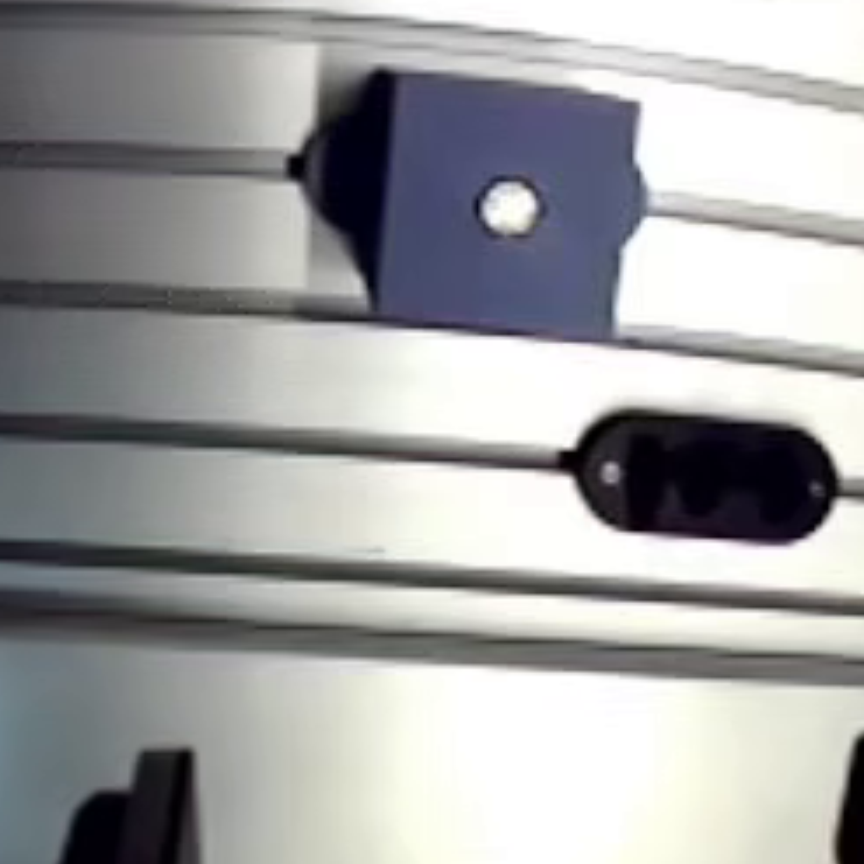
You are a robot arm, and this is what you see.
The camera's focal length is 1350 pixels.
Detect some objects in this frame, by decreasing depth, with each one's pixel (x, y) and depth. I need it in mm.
1. black oval plastic part: [645, 473], 480 mm
2. dark blue box: [404, 176], 378 mm

